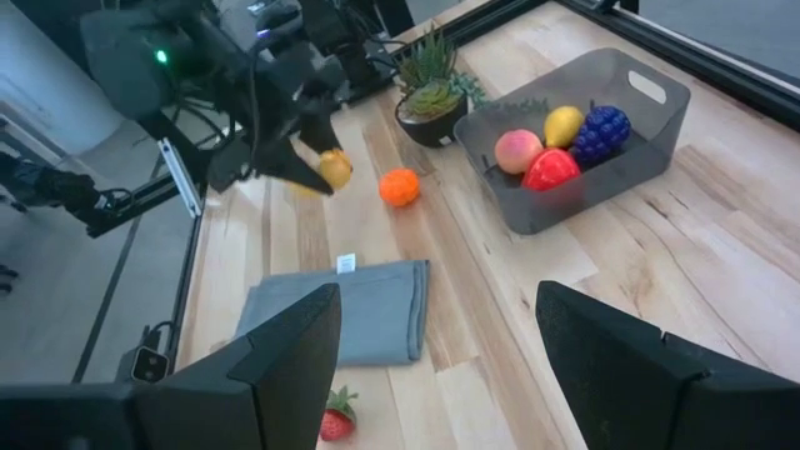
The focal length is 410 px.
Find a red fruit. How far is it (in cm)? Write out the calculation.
Location: (554, 169)
Endpoints: (523, 180), (573, 157)
Apparent size = √((573 - 523)² + (180 - 157)²) = 55 px
True size ≈ 5.2 cm
Distance from the camera = focal length · true size / apparent size = 410 · 5.2 / 55 = 38.8 cm
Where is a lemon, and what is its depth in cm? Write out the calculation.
Location: (565, 119)
Endpoints: (544, 127), (579, 127)
Apparent size = 579 - 544 = 35 px
True size ≈ 3.7 cm
Distance from the camera = focal length · true size / apparent size = 410 · 3.7 / 35 = 43.3 cm
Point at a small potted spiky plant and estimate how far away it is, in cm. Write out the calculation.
Location: (440, 89)
Endpoints: (403, 126), (455, 70)
Apparent size = √((455 - 403)² + (126 - 70)²) = 76 px
True size ≈ 10.5 cm
Distance from the camera = focal length · true size / apparent size = 410 · 10.5 / 76 = 56.6 cm
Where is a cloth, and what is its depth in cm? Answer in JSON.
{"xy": [384, 289], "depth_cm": 44.0}
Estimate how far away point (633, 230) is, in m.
0.385
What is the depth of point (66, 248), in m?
2.861
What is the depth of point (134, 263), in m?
2.385
